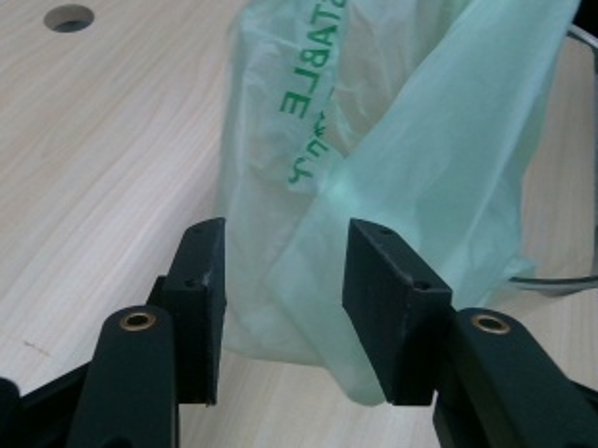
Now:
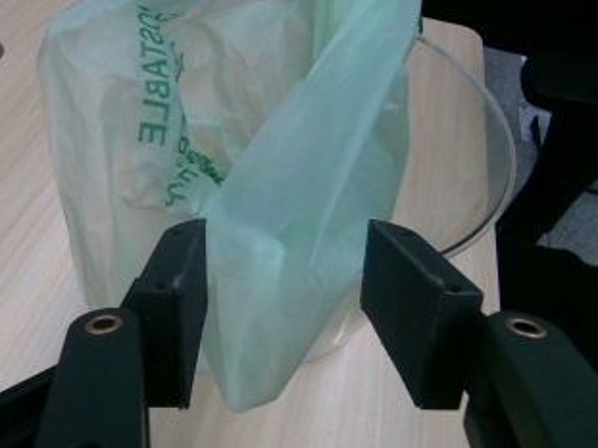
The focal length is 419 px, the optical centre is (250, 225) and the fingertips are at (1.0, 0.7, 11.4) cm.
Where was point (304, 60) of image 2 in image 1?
[434, 32]
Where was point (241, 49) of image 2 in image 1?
[367, 14]
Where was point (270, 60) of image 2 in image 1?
[398, 29]
